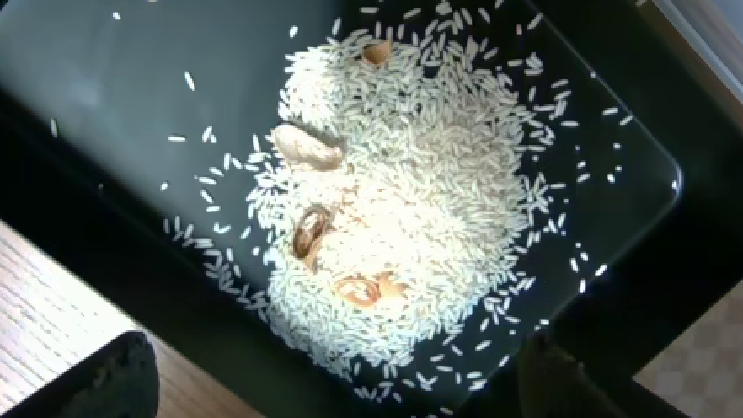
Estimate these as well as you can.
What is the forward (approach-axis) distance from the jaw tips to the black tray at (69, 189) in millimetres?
Approximately 111 millimetres
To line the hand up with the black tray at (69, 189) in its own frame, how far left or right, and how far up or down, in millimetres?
Left 100 millimetres, down 27 millimetres
